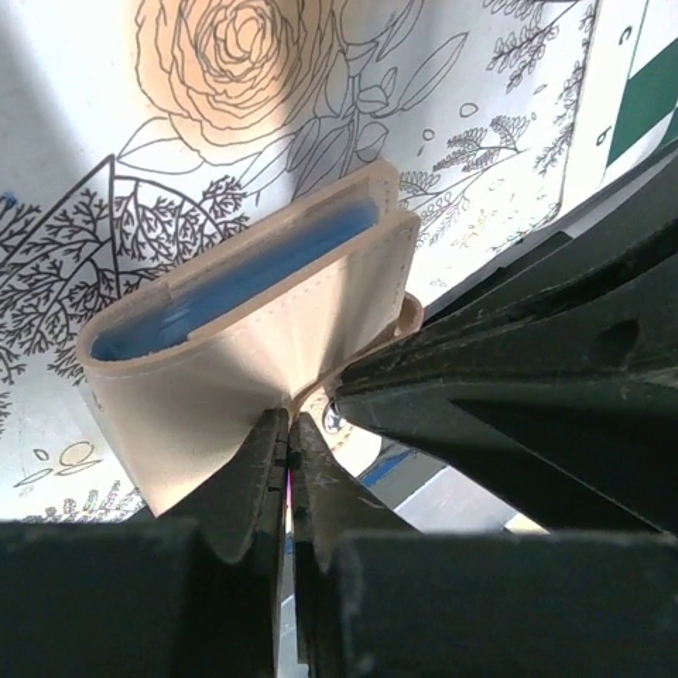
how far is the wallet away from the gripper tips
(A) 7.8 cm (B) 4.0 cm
B
